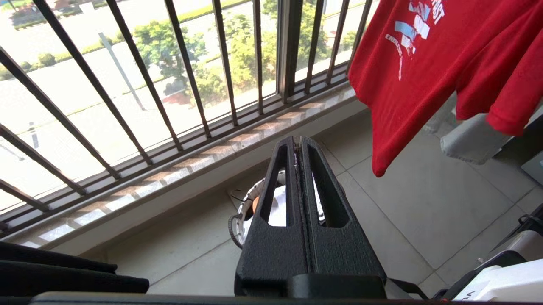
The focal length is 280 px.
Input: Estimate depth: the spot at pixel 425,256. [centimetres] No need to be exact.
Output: around 118 centimetres
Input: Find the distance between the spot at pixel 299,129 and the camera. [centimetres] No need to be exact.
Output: around 130 centimetres
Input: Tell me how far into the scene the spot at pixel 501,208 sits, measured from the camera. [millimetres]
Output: around 1306 millimetres
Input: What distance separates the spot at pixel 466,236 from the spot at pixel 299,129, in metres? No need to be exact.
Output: around 0.90 metres
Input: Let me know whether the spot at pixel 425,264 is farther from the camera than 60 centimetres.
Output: yes
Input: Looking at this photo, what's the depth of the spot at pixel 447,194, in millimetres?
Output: around 1340 millimetres
